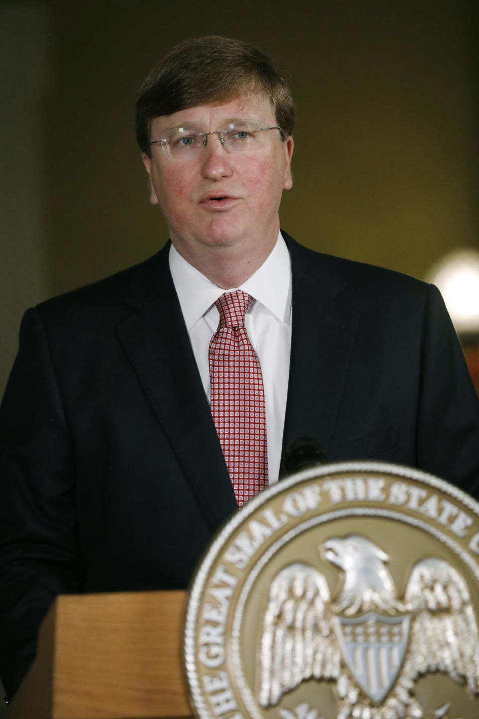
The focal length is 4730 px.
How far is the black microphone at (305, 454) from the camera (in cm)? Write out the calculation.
Edges: (283, 469), (326, 456)
Real size across the line of sight ≈ 4.4 cm
Size in pixels = √((326 - 283)² + (469 - 456)²) = 45 px
Distance = focal length × real size / size in pixels = 4730 × 4.4 / 45 = 462.5 cm
